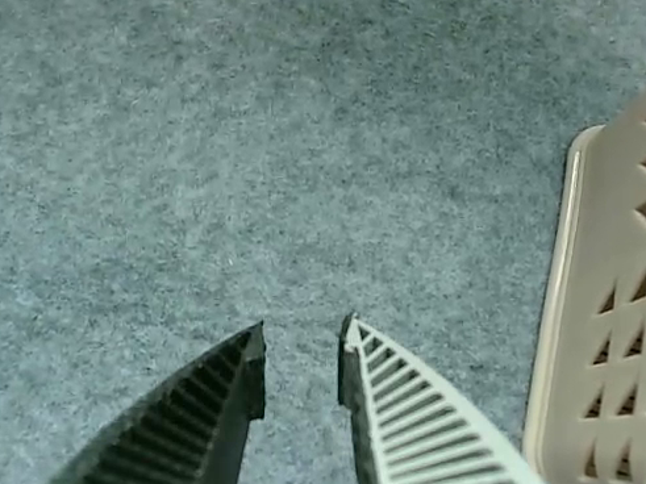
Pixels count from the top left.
<question>Please identify which of pixel <507, 192> and pixel <642, 279> is nearest the camera.</question>
<answer>pixel <642, 279></answer>
<question>Please identify which of pixel <250, 196> and pixel <576, 29> is nearest the camera.</question>
<answer>pixel <250, 196></answer>
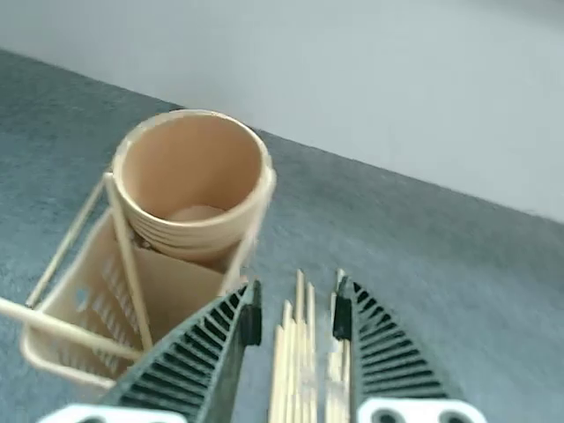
<question>Please identify which of pixel <166, 233> and pixel <542, 320> is nearest the camera.</question>
<answer>pixel <166, 233></answer>
<question>Please identify which of pixel <162, 274> and pixel <438, 120> is nearest the camera.</question>
<answer>pixel <162, 274></answer>
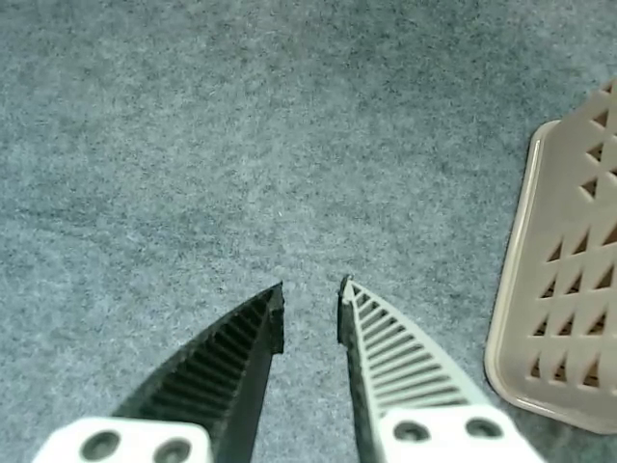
<question>Please identify which of pixel <605, 374> and the basket at pixel <559, 290> is nearest the camera.</question>
<answer>pixel <605, 374></answer>
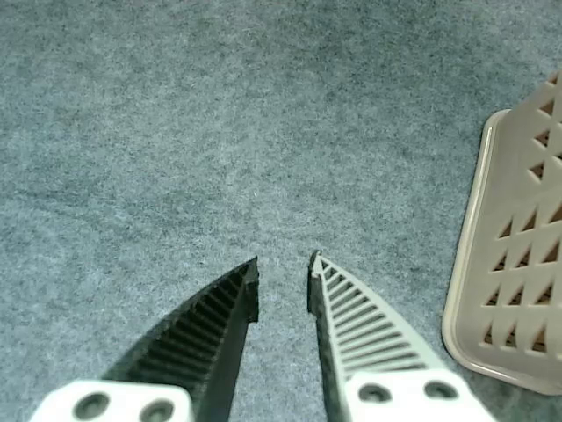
<question>Please identify which of pixel <353, 230> and the basket wall at pixel <509, 265> is nearest the camera.</question>
<answer>the basket wall at pixel <509, 265></answer>
